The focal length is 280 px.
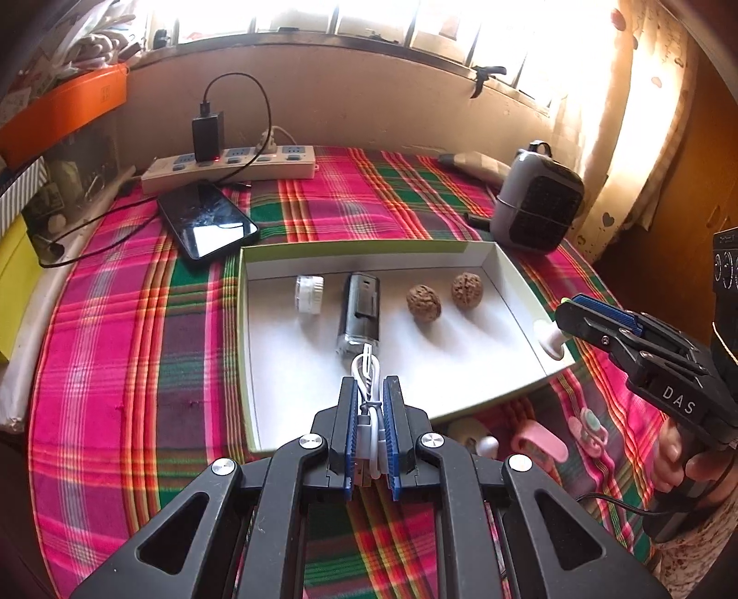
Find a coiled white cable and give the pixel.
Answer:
[366, 368]

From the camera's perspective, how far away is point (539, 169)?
0.814 ft

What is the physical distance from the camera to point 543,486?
0.168 ft

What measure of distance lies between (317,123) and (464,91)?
308 mm

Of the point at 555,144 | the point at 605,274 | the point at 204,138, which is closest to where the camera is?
the point at 204,138

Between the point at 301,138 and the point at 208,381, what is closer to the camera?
the point at 208,381

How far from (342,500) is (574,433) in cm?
22.9

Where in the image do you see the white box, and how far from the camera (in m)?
(507, 272), 0.257 m

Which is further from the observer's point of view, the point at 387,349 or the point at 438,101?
the point at 438,101

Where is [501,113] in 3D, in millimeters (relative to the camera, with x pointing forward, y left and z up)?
(475, -300, 454)

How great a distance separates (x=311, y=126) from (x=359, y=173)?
0.549ft

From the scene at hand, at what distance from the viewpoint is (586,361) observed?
24.2 centimetres

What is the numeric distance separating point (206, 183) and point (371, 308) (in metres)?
0.279

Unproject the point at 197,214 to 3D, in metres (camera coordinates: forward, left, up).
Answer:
(0.250, 0.183, 0.106)

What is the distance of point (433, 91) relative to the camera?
42.0 cm

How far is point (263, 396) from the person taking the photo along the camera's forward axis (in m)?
0.164

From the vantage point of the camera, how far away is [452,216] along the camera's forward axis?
0.361m

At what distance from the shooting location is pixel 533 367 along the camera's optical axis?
0.724ft

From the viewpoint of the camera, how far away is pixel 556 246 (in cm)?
32.3
